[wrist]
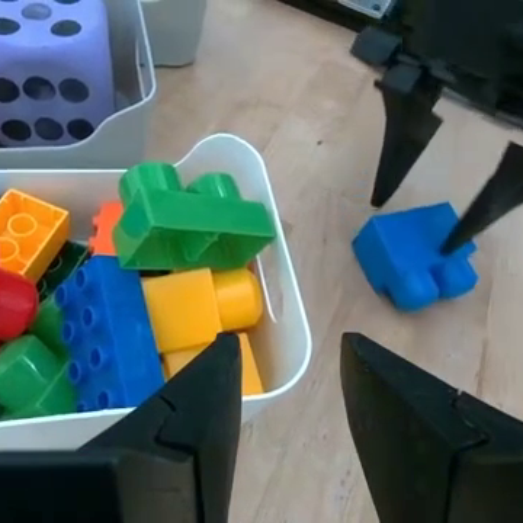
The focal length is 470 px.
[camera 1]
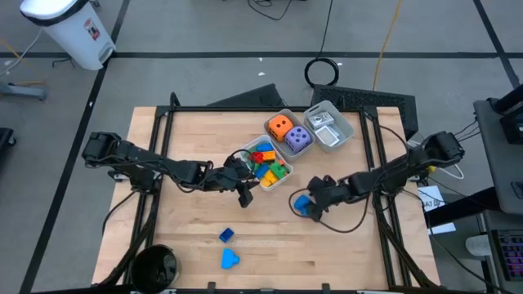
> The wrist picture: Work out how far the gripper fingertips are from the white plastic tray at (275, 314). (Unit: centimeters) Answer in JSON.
{"estimate_cm": 9.2}
